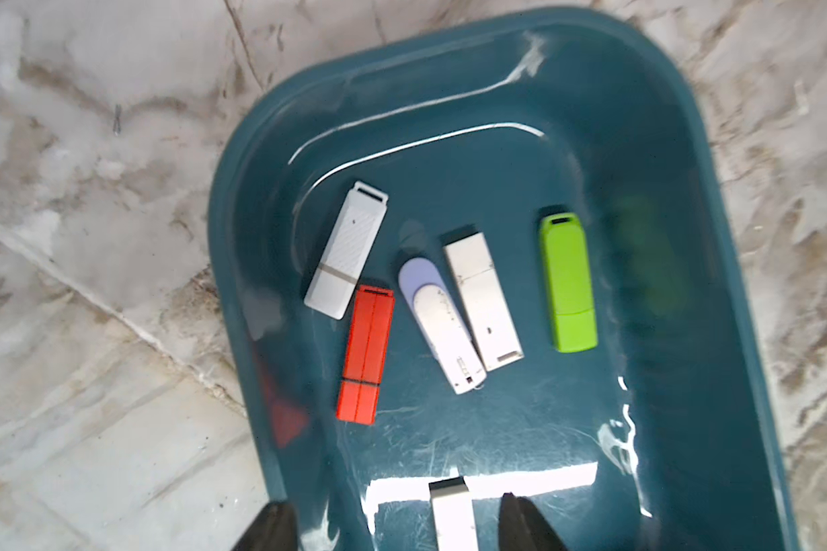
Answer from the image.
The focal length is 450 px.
Measure the sideways offset of the white flash drive @ column 458, row 550 from the jaws.

25 millimetres to the right

How far must the jaws travel forward to reach the level of the white flash drive @ column 458, row 550?

about 63 millimetres

